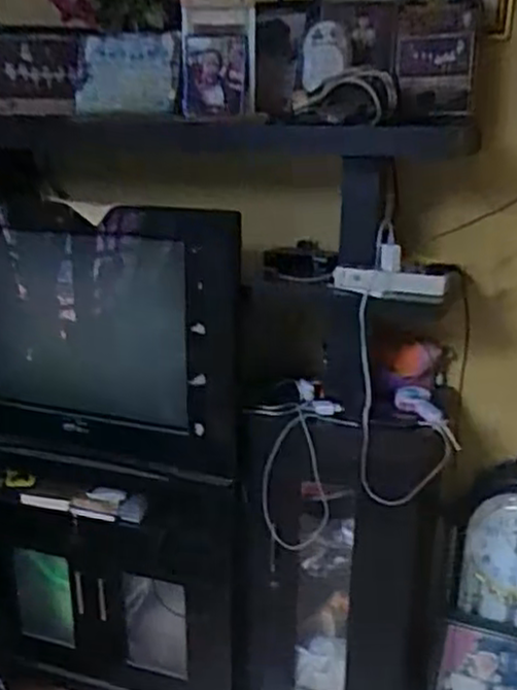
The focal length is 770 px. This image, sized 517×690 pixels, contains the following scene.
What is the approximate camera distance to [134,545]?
1.772 metres

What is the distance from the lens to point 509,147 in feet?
5.327

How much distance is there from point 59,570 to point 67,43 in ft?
3.854

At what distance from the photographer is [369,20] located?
149.0 cm

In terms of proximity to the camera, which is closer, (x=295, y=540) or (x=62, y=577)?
(x=295, y=540)

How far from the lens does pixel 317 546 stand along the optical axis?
5.651 feet

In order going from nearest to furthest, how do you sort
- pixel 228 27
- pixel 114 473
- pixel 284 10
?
1. pixel 228 27
2. pixel 284 10
3. pixel 114 473

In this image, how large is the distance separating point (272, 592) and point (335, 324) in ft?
2.083

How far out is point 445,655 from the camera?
6.123 feet

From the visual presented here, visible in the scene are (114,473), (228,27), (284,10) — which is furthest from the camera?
(114,473)

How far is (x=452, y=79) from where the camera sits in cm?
158.2

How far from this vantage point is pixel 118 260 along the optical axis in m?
2.207

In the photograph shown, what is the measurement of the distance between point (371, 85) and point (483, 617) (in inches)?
49.85

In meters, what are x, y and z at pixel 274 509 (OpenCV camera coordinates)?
(0.035, 0.363, 1.668)

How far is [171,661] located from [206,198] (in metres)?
1.119

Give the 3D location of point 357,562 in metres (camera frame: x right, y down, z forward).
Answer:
(0.261, 0.570, 1.959)

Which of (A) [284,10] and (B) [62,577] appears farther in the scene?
(B) [62,577]

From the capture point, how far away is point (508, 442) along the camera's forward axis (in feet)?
6.196

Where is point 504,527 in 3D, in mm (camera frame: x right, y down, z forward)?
(609, 452, 1861)

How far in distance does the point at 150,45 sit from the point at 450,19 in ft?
1.931

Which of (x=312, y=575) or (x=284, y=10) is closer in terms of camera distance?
(x=284, y=10)

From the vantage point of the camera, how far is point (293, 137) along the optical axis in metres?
1.443

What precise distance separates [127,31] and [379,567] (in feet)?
4.463
